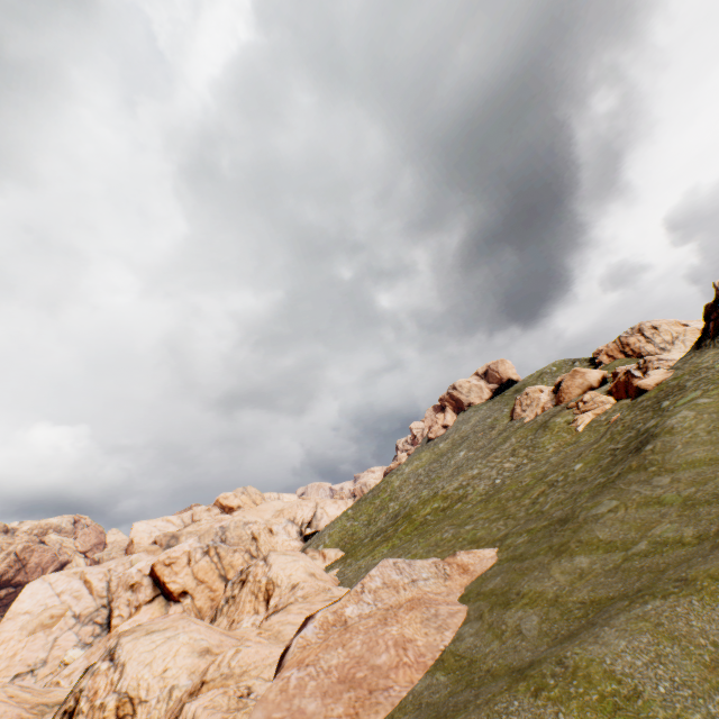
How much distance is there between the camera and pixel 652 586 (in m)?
7.39

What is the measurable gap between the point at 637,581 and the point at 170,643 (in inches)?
948

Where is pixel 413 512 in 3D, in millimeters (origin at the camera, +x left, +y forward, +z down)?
(-7957, 52500, 22395)

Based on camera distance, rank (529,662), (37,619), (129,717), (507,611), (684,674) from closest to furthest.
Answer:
(684,674) < (529,662) < (507,611) < (129,717) < (37,619)

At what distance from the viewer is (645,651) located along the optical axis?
17.8 feet

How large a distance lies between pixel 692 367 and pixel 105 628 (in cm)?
9538

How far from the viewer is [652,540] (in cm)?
1054

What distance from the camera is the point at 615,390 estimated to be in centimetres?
5453

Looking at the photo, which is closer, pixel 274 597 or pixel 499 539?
pixel 499 539

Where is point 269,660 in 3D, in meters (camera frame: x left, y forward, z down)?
(3.99, 15.88, 13.27)

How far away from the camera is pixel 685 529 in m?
10.1

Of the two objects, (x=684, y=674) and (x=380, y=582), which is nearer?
(x=684, y=674)

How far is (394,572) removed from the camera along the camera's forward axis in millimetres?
16969

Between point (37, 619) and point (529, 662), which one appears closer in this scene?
point (529, 662)

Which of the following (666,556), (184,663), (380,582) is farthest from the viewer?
(184,663)

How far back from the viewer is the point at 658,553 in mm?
9539

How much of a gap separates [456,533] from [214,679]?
20403 mm

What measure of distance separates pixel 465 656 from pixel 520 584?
12.6 ft

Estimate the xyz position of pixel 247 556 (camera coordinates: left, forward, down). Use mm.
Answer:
(21979, 70688, 38768)

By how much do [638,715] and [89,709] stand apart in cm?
2565

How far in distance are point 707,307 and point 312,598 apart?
4321cm

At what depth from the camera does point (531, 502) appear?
26.6 metres

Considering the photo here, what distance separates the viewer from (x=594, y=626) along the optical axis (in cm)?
684
